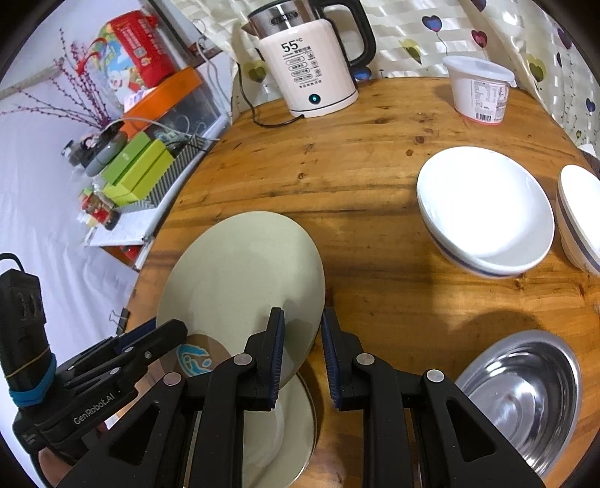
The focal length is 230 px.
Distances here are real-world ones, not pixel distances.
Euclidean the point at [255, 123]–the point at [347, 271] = 42 cm
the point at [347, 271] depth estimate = 20 cm
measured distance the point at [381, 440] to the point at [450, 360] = 13 cm
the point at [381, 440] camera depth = 4 cm
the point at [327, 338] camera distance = 9 cm
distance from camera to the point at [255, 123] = 45 cm
